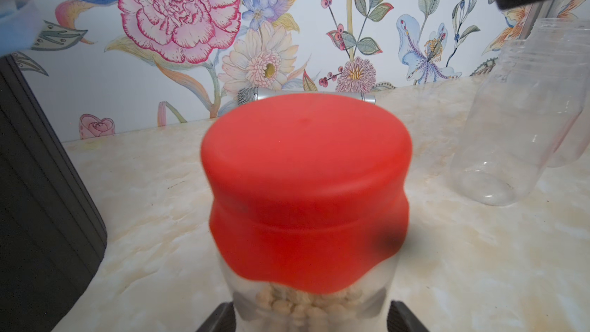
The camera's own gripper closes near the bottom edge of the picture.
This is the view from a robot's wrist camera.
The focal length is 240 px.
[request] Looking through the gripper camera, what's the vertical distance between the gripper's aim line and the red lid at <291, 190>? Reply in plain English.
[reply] Nudge it 6.4 cm up.
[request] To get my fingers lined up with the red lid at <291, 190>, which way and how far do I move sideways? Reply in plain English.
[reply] Should be 0.5 cm left.
